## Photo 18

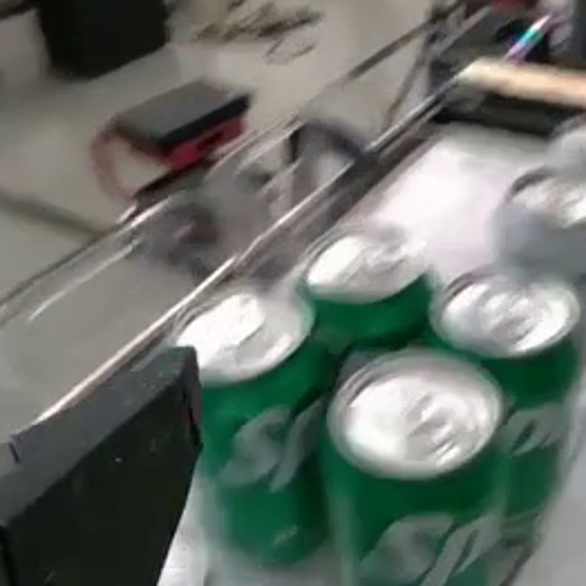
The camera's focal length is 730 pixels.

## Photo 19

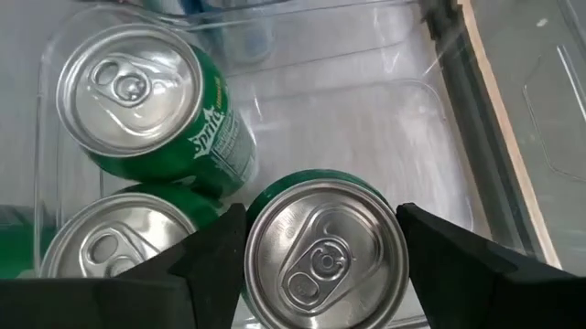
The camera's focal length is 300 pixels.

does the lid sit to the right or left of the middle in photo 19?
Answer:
left
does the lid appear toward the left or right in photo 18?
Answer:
right
